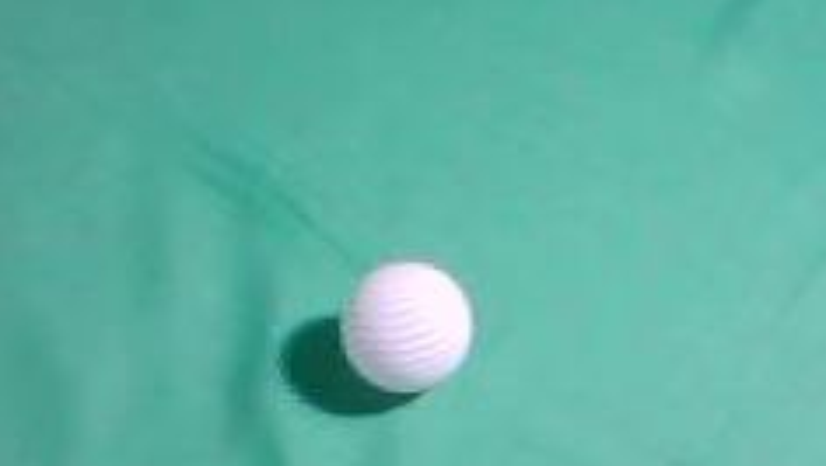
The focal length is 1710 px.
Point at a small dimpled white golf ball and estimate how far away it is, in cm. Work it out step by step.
Position in the image: (407, 324)
Endpoints: (344, 327), (470, 327)
Apparent span = 470 − 344 = 126 px
Actual span ≈ 3.9 cm
Depth = focal length × actual span ÷ apparent span = 1710 × 3.9 ÷ 126 = 52.9 cm
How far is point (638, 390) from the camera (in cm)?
55.6
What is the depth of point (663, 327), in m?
0.57
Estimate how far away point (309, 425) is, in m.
0.55
